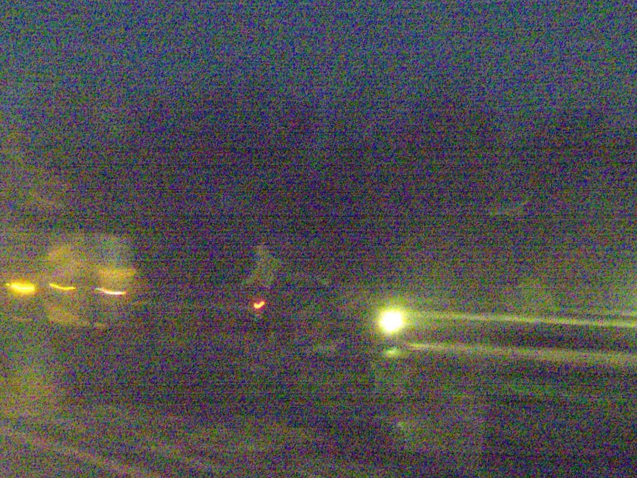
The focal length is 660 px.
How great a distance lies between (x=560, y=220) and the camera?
5198 cm

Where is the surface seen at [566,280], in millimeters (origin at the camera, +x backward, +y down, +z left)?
(-44865, 2784, -16898)

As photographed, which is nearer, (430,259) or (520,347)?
(520,347)

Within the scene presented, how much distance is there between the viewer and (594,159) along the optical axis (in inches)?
2479

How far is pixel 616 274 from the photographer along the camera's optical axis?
47069 millimetres

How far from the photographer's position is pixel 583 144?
207 ft

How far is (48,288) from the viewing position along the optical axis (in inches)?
1460

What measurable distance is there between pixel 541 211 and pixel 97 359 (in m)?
43.1

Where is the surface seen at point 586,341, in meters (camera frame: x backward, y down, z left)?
(-14.24, 2.15, -5.79)

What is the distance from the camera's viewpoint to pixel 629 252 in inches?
2057

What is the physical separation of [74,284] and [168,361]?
25.2m

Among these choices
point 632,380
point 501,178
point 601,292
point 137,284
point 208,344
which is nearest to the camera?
point 632,380

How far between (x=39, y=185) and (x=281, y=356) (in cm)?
6417

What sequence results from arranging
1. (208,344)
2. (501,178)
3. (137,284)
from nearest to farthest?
(208,344) < (137,284) < (501,178)

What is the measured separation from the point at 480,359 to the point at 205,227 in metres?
50.7

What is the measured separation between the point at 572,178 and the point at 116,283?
5094cm

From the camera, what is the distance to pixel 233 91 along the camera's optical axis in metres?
2.31

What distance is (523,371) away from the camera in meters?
14.2

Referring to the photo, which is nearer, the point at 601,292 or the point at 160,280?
the point at 601,292

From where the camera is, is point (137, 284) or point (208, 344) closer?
point (208, 344)

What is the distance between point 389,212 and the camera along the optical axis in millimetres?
55452

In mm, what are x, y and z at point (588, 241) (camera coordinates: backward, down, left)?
(-50925, 213, -20824)

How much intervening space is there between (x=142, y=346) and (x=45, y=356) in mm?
2335
